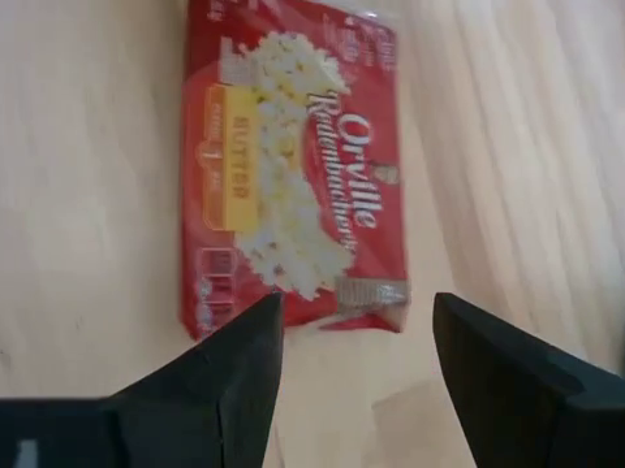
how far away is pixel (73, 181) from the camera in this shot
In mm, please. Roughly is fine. Approximately 163 mm.
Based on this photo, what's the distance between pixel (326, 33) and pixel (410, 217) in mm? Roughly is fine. Approximately 99 mm.
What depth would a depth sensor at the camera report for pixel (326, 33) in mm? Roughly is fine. Approximately 196 mm.
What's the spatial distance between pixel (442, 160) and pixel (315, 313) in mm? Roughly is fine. Approximately 117 mm.
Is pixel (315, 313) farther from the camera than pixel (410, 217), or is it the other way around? Pixel (410, 217).
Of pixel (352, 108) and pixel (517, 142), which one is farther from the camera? Pixel (517, 142).
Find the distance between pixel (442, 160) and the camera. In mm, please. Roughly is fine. Approximately 231 mm.
